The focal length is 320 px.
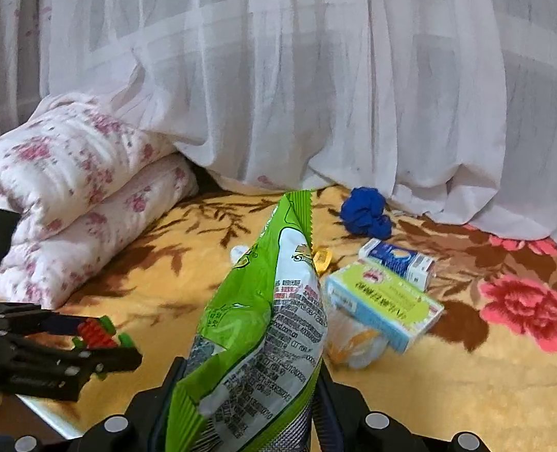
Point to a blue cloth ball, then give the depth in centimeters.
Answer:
(366,212), 54.1 centimeters

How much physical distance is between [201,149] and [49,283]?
422 millimetres

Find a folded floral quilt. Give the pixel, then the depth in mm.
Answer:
(65, 202), 412 mm

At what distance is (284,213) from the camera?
13.5 cm

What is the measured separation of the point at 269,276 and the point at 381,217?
18.86 inches

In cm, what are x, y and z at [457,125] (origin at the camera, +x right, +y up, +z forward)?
(34.4, 20.8, 52.1)

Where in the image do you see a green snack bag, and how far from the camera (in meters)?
[261,341], 0.088 meters

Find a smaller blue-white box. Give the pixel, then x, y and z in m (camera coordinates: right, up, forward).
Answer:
(400,258), at (0.180, -0.043, 0.442)

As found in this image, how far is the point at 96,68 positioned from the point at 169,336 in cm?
74.7

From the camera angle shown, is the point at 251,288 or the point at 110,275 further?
the point at 110,275

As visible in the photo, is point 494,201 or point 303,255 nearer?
point 303,255

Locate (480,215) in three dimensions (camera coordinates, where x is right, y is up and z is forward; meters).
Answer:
(0.424, 0.042, 0.569)

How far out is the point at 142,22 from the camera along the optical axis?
22.47 inches

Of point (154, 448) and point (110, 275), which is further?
point (110, 275)

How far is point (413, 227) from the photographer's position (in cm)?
60.1

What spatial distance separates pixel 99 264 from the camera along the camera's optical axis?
50.4 cm

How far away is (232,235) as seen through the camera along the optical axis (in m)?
0.604

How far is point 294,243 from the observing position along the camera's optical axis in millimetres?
122

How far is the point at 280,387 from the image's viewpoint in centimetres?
8.5

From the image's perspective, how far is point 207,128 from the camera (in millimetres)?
662

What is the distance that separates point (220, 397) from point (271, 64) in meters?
0.640

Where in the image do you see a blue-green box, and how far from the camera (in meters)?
(389, 305), 0.356 meters
